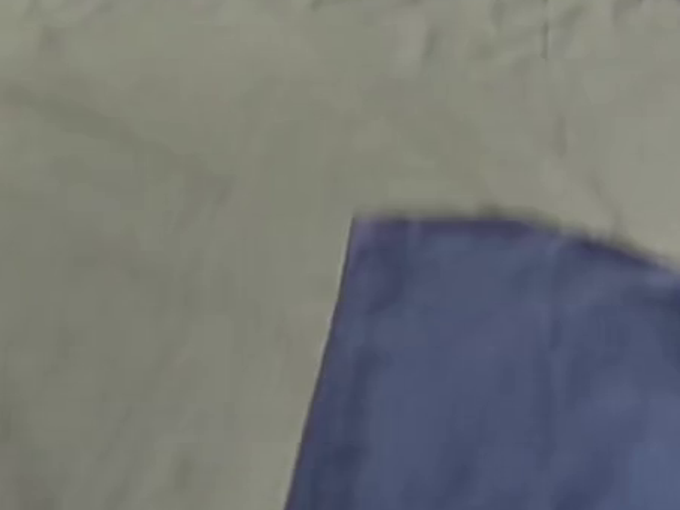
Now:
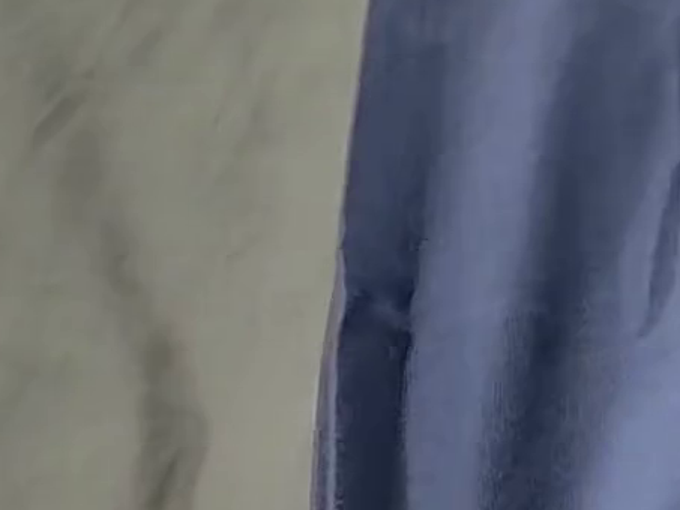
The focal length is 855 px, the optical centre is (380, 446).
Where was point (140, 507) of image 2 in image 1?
out of view
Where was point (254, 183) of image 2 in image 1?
out of view
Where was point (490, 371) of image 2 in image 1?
out of view
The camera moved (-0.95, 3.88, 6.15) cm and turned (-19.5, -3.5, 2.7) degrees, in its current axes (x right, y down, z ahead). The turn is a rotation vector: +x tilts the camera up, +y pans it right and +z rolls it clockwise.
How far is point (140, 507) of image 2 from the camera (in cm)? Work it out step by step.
Match in image 1: out of view, so can't triangulate
Estimated depth ≈ 15.9 cm
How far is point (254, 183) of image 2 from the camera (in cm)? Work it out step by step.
Match in image 1: out of view, so can't triangulate
Estimated depth ≈ 19.6 cm
